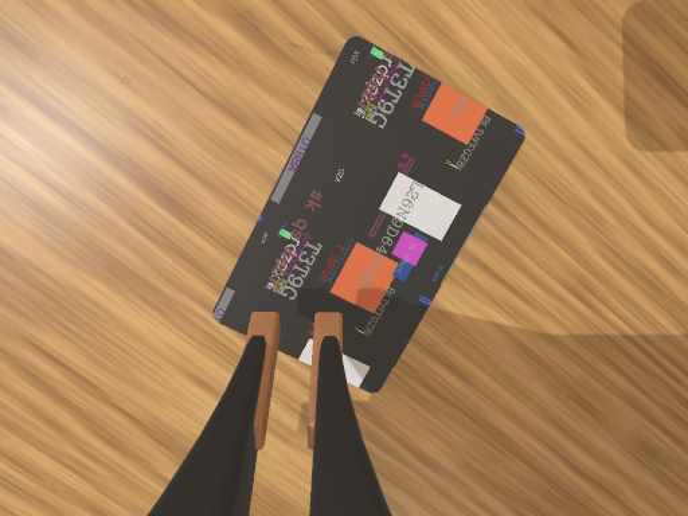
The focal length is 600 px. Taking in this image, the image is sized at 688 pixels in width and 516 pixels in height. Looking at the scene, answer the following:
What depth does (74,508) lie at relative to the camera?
0.181m

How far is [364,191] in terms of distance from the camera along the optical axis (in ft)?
0.532

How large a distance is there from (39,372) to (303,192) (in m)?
0.091

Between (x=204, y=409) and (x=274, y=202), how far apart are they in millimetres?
65

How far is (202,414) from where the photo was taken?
0.176 metres

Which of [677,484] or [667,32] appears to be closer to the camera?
[667,32]

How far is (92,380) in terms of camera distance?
0.172m

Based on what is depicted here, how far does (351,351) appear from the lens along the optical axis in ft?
0.566

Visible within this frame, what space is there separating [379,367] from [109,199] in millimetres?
88

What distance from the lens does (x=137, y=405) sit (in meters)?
0.174

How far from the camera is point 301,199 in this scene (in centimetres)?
16.2

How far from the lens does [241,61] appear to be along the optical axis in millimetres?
154

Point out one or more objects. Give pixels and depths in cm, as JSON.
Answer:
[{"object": "card", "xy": [370, 211], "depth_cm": 16.3}]

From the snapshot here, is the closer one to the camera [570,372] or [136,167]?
[136,167]

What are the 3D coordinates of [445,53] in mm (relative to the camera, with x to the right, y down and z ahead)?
(26, -53, 156)

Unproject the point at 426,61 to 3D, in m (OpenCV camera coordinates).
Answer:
(0.021, -0.051, 0.156)
